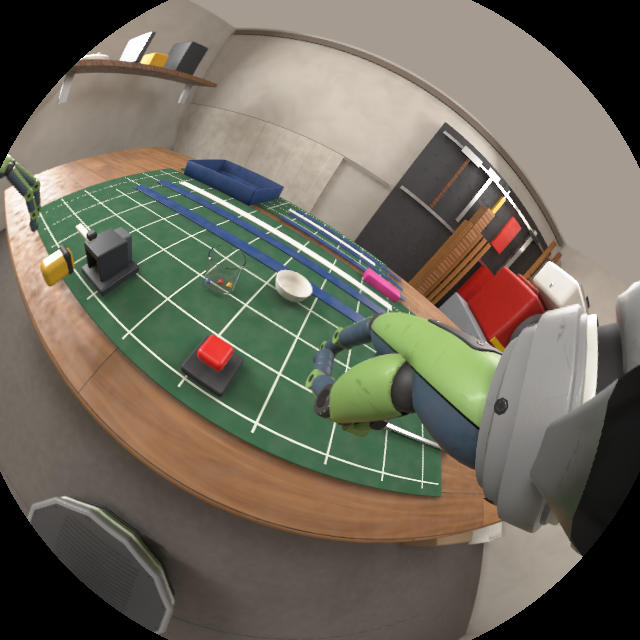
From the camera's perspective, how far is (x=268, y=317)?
0.51 meters

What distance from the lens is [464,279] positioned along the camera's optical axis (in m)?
2.44

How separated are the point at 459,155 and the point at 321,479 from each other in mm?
2995

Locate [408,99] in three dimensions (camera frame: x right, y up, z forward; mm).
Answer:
(1044, 2601, 1381)

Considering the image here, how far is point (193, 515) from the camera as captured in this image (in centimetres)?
53.1

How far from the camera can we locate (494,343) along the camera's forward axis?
4.828ft

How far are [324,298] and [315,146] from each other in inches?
95.24

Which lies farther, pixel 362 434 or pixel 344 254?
pixel 344 254

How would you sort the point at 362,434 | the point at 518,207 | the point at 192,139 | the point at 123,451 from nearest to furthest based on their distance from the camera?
the point at 362,434
the point at 123,451
the point at 518,207
the point at 192,139

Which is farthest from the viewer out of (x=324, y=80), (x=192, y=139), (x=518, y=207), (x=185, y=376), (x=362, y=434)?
(x=192, y=139)

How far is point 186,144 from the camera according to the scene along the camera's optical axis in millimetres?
2097

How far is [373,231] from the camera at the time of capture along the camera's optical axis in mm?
2442

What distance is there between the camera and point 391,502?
1.110ft

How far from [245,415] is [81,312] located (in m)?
0.42

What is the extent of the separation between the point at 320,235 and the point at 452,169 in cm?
210.8

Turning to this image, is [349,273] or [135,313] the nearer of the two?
[135,313]

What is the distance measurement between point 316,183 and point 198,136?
2.14m

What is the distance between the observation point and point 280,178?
232.3 centimetres

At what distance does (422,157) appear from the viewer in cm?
173.5

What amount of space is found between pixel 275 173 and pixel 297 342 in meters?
2.70

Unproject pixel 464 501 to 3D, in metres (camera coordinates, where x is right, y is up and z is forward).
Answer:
(0.477, -0.599, 0.403)

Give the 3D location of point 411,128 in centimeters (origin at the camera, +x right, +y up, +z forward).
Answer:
(107.8, 225.6, 162.6)

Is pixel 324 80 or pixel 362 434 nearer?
pixel 362 434
